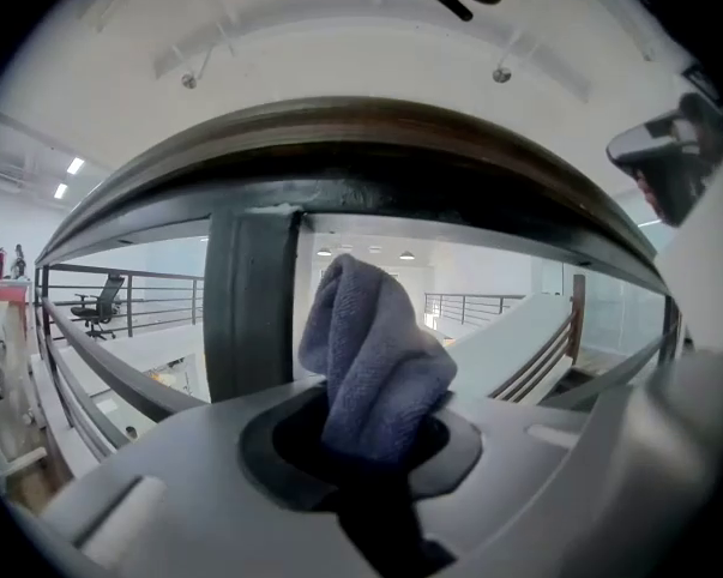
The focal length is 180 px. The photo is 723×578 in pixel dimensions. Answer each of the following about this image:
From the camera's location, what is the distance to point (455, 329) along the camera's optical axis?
419.8 centimetres

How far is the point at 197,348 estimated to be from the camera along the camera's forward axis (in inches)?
80.30

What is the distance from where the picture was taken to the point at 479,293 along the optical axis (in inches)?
138.98

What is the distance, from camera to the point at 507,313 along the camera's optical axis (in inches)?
54.52

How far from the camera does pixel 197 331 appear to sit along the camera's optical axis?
83.09 inches

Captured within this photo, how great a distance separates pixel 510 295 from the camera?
2601mm

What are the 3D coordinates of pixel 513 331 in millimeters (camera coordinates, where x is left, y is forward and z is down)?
(-1407, 1371, 388)

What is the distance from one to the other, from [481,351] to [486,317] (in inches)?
88.13

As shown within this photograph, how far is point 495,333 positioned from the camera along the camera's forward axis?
1.369 meters

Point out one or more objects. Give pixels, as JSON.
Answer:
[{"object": "dark upright post", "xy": [253, 302]}, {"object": "blue-grey cloth", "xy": [371, 356]}]

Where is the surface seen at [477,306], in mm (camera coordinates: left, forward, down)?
(-2471, 3475, 364)

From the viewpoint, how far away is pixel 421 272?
618.3 cm
